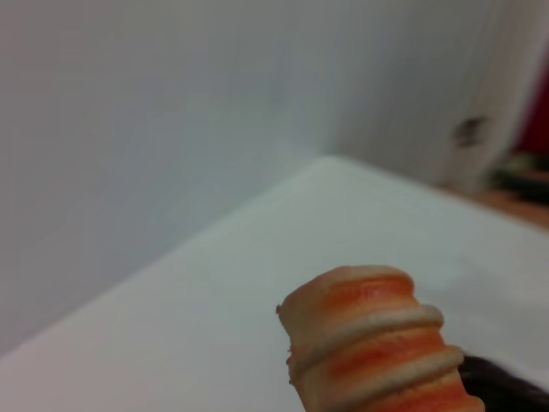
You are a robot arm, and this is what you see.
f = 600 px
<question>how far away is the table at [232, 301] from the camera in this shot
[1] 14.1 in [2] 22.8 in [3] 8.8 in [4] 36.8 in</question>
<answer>2</answer>
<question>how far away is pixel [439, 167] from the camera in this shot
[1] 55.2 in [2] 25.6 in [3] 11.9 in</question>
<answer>1</answer>
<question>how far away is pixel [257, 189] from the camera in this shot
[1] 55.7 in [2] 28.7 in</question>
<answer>2</answer>
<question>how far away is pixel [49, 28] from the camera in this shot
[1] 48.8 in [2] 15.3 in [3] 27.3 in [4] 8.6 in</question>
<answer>2</answer>
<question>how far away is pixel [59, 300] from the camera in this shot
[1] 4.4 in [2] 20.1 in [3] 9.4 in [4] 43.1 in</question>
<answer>2</answer>
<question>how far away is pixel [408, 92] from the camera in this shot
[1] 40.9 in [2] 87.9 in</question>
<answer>1</answer>
